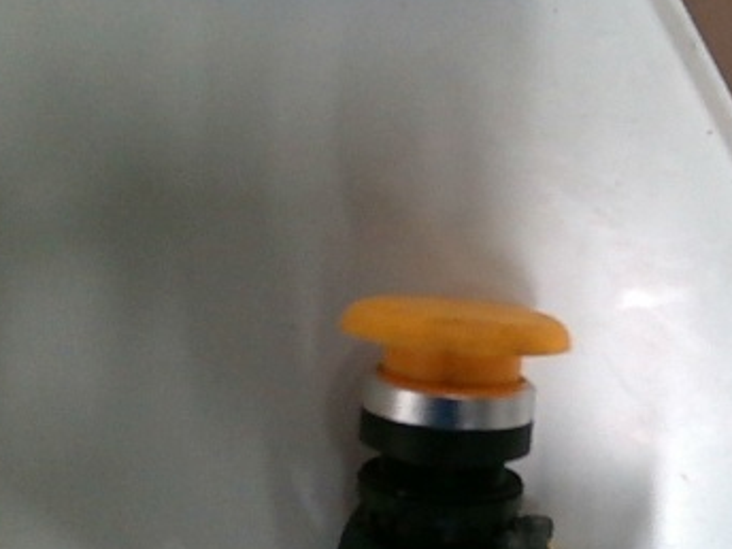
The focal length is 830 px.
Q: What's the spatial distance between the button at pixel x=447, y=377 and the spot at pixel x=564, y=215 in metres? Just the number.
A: 0.043
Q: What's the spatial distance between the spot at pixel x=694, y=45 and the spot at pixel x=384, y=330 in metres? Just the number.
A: 0.283
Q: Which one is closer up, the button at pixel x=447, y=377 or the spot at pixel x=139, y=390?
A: button at pixel x=447, y=377
